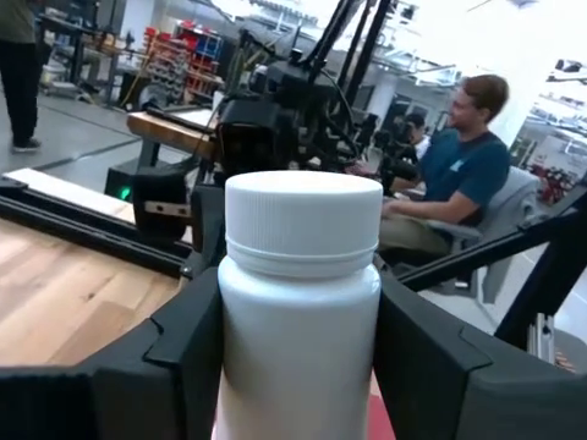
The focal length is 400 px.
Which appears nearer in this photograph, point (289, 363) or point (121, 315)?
point (289, 363)

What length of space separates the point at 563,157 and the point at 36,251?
5.058m

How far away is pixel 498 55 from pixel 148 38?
3.923 m

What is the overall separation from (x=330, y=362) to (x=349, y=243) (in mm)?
26

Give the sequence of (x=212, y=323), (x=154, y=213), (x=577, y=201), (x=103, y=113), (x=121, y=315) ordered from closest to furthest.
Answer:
(x=212, y=323) < (x=154, y=213) < (x=121, y=315) < (x=577, y=201) < (x=103, y=113)

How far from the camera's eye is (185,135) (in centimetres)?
144.0

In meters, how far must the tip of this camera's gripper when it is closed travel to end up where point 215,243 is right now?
0.160

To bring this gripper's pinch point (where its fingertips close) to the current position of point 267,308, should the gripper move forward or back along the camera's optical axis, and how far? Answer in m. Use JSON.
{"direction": "back", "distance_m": 0.028}

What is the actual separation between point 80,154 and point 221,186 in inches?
145.38

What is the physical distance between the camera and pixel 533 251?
49.3 centimetres

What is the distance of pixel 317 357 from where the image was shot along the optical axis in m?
0.084

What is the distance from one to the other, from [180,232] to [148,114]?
1.359 m

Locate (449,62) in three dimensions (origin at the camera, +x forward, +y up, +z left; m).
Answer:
(4.636, 1.788, -1.763)

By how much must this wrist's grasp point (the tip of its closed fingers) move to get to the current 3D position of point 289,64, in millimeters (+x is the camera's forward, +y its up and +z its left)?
(240, 157, 6)

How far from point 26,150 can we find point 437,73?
13.463 ft

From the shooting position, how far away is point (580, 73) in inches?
170.09

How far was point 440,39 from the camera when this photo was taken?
14.966 ft

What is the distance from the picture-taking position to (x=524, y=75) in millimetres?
4472

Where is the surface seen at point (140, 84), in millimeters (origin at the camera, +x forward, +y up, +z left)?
(4622, 1621, 1844)

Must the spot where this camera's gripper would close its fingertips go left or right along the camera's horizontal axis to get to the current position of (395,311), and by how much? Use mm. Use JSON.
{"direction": "right", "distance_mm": 20}

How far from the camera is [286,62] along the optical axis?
1.156 feet

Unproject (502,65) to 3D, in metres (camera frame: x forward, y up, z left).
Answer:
(4.493, 1.693, -2.270)

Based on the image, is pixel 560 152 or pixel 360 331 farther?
pixel 560 152

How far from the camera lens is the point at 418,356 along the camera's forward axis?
0.250 ft

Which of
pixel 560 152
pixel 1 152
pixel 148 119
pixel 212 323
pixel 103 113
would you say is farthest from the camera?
pixel 103 113

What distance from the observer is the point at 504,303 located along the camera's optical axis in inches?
22.29

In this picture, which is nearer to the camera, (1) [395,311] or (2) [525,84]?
(1) [395,311]
